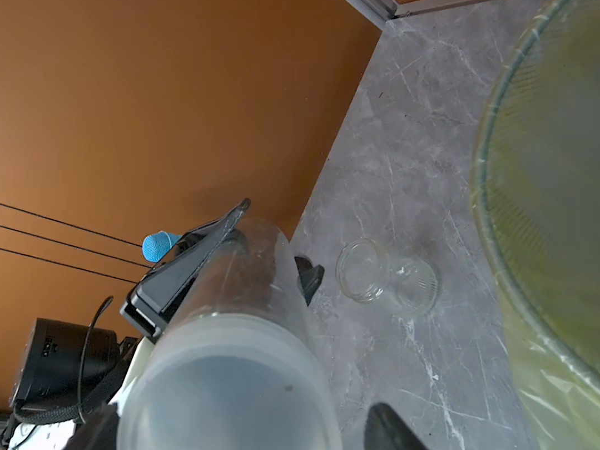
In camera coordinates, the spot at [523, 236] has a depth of 237mm.
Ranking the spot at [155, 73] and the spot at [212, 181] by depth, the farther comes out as the spot at [212, 181].
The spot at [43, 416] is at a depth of 245mm.
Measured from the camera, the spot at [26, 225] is 588mm away.
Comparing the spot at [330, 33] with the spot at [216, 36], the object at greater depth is the spot at [330, 33].
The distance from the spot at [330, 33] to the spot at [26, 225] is 686mm.
